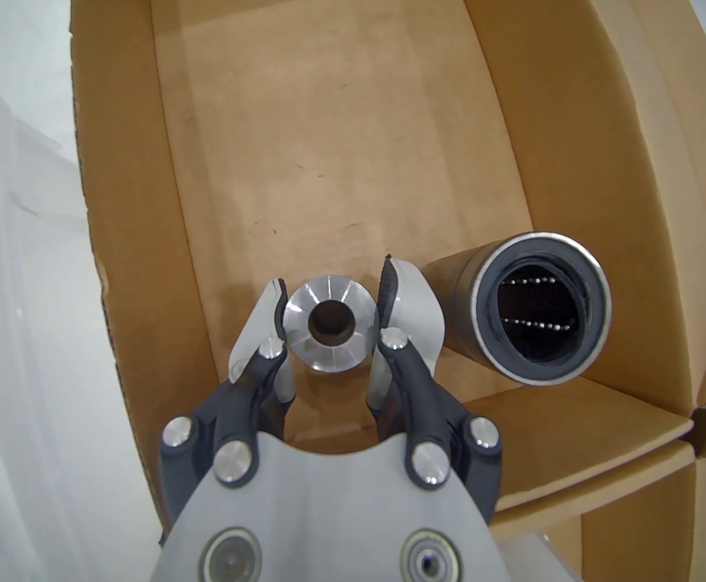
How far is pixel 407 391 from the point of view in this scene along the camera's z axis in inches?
2.90

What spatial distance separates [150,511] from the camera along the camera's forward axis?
15.2cm

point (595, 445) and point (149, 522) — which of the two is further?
point (149, 522)

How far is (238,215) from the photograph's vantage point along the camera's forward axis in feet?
0.50

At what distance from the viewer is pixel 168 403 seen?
0.10m

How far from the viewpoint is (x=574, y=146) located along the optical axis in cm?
11.8

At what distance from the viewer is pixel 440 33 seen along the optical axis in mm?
155

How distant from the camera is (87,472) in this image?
15.3cm

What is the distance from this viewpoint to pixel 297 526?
1.90 inches

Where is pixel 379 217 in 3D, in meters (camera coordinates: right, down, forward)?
(0.021, -0.037, 0.153)

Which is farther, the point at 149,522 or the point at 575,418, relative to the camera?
the point at 149,522

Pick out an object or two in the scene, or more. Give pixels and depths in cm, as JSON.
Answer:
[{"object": "small metal bushing", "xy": [328, 330], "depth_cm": 10.8}, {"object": "linear bearing", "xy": [544, 310], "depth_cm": 10.0}]

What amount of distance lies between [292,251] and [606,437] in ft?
0.56

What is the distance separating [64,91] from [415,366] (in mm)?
266

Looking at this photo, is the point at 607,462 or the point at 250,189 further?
the point at 250,189

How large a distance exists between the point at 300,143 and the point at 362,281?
0.09 meters

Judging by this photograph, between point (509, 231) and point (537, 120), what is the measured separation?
6.1 centimetres

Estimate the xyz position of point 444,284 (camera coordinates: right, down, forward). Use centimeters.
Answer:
(4.2, 0.1, 11.0)
